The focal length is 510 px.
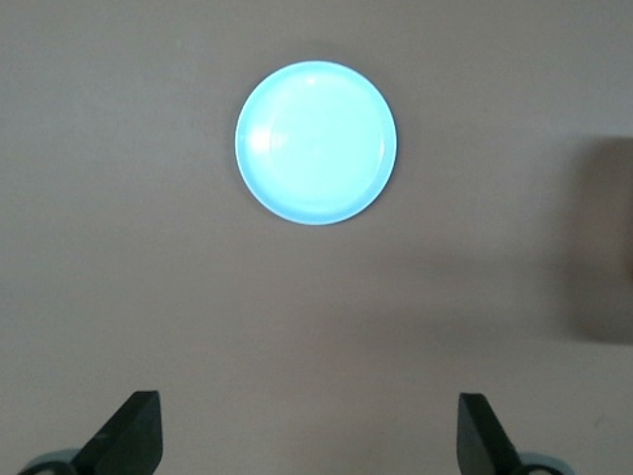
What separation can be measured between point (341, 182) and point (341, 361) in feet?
0.723

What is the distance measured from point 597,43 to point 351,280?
0.410 metres

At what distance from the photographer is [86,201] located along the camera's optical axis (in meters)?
0.610

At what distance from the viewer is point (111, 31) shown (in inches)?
23.16

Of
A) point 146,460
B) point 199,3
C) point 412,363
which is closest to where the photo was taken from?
point 146,460

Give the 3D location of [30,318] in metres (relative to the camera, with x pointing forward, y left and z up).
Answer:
(0.627, 0.347, -0.098)

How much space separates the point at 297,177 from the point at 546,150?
0.997ft

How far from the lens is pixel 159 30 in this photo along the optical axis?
58.7cm

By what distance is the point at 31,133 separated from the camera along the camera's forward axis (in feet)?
1.977

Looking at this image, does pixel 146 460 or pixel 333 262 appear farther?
pixel 333 262

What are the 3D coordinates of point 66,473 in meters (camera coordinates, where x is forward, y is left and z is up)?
(0.110, 0.053, -0.050)

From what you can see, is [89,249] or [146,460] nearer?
[146,460]

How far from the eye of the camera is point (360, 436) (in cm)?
63.8

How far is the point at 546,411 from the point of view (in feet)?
2.074

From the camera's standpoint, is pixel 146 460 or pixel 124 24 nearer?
pixel 146 460

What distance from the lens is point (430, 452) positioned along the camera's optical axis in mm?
640

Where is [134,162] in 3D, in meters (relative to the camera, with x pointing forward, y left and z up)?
(0.604, 0.214, 0.089)

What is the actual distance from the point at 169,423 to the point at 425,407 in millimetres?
322

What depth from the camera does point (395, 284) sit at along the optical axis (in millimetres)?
616

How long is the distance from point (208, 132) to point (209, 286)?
0.185 meters

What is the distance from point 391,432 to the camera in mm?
637

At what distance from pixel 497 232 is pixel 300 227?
24.0 cm

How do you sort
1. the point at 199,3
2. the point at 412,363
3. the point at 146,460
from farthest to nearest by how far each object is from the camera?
the point at 412,363, the point at 199,3, the point at 146,460
